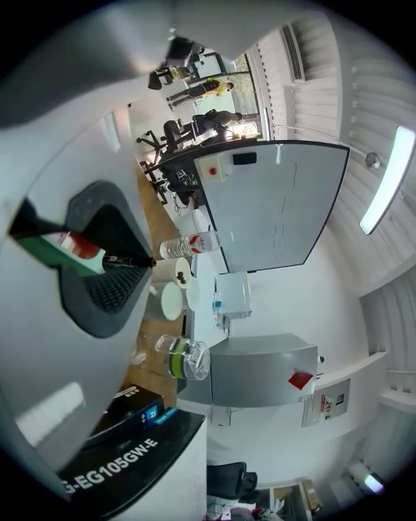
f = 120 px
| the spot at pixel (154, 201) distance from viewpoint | 36.8 cm |
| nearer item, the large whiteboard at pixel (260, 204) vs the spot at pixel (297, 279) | The large whiteboard at pixel (260, 204) |
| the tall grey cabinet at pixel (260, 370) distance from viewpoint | 71.2 cm |
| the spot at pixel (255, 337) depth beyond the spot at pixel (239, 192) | 56.6 cm |
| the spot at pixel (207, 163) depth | 45.3 cm |
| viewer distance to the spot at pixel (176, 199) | 202.8 cm |
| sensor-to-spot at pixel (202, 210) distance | 304.6 cm |
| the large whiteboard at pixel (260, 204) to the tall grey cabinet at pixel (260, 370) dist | 119.5 cm |
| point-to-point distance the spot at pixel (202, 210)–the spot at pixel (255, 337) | 297.6 cm |
